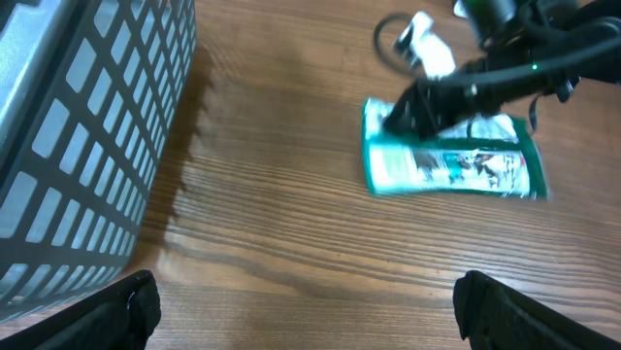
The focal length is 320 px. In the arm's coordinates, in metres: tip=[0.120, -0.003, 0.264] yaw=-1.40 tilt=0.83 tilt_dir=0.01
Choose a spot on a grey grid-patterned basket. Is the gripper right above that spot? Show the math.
Grey grid-patterned basket: pixel (89, 125)
Going straight down, the gripper lands at: (267, 291)
Offset right in the picture ≈ -0.121 m
Offset up in the picture ≈ 0.092 m
Picture right, in the arm's axes = (cos(yaw), sin(yaw)) = (cos(-1.40), sin(-1.40)) = (0.170, -0.985)
Picture up, in the arm's axes = (-sin(yaw), cos(yaw)) = (0.985, 0.170)
Move = offset right × picture right + offset up × picture up = -0.121 × (0.170, -0.985) + 0.092 × (0.985, 0.170) = (0.070, 0.135) m
Goal = tip + move = (0.120, -0.003) + (0.070, 0.135) = (0.190, 0.132) m
Length of the move = √(0.070² + 0.135²) = 0.152 m
Lined up (within 0.02 m)? 0.152 ≥ 0.02, so no
